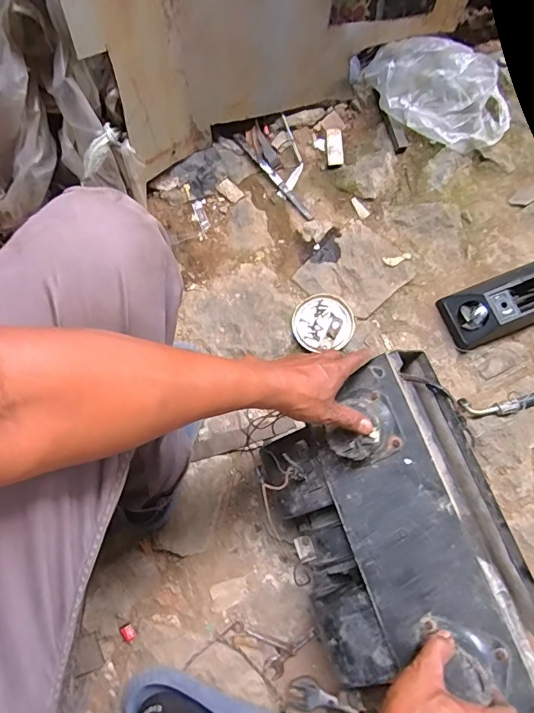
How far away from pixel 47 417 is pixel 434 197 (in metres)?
0.808

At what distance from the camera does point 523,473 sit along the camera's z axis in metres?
0.754

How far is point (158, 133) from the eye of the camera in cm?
74.0

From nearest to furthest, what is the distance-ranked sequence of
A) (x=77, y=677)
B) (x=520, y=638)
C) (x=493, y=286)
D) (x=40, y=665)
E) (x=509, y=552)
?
(x=40, y=665)
(x=520, y=638)
(x=509, y=552)
(x=77, y=677)
(x=493, y=286)

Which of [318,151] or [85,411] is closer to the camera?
[85,411]

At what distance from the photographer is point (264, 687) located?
2.228 feet

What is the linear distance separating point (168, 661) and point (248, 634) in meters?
0.124

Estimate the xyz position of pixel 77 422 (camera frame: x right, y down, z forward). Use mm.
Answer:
(-114, 39, 269)

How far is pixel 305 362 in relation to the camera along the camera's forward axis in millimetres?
458

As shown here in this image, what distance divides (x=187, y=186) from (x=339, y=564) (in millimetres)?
682

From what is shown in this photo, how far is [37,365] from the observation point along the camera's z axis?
0.256 metres

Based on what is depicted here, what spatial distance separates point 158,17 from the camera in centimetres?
63.4

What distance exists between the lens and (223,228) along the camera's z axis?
2.713 feet

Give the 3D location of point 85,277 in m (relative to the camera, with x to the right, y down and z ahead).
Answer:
(-0.125, -0.054, 0.308)

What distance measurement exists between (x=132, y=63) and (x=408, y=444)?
0.639m

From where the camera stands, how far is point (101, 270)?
1.023 feet

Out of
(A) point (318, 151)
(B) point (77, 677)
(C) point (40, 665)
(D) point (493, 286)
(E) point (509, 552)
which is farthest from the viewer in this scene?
(A) point (318, 151)

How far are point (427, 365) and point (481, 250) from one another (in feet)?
1.188

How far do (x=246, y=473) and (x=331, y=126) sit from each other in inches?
26.68

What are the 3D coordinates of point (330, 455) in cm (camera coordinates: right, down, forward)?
(8.0, 12.4, 56.0)

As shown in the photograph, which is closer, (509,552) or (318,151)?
(509,552)

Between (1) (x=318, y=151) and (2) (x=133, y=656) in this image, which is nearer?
(2) (x=133, y=656)

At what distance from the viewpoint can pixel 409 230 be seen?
833 mm
